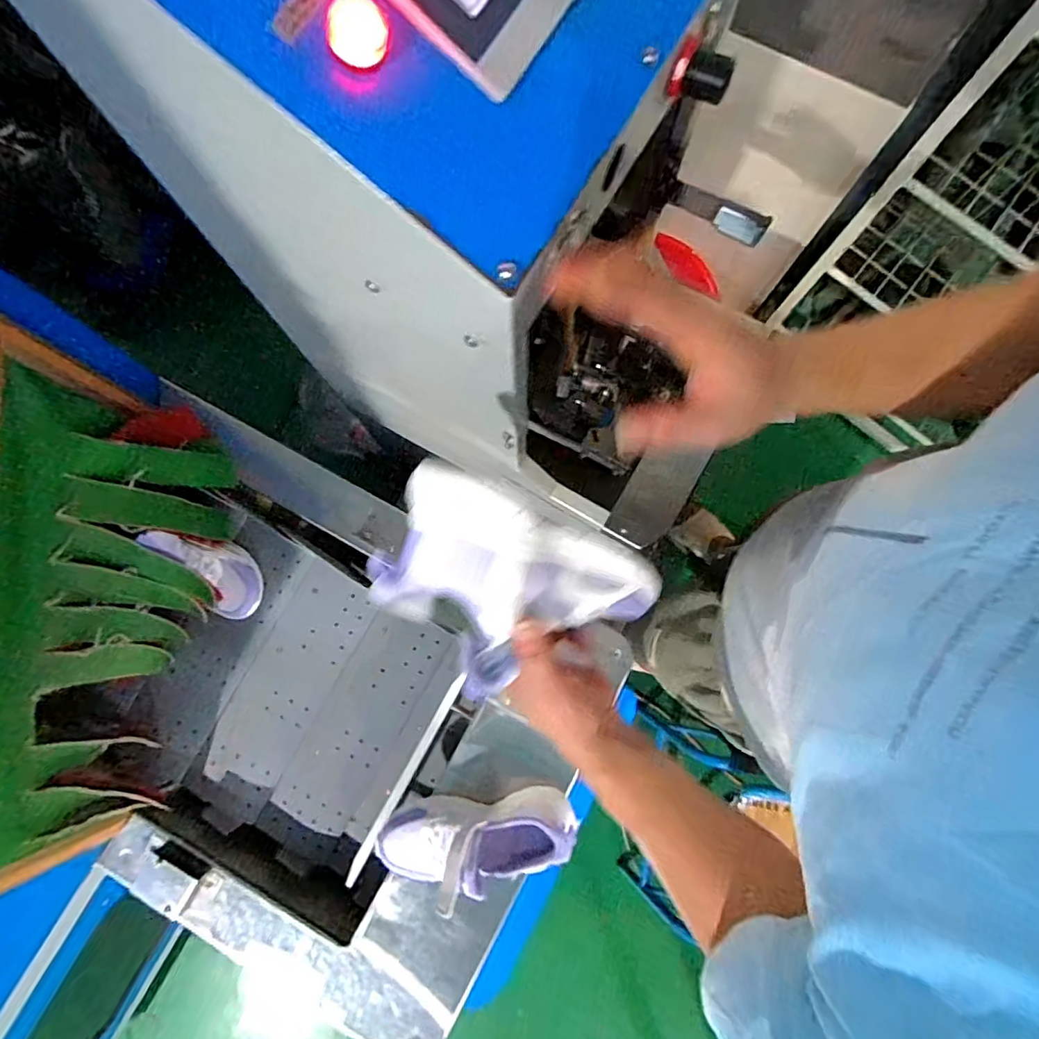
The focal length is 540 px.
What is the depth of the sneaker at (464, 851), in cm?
65.3
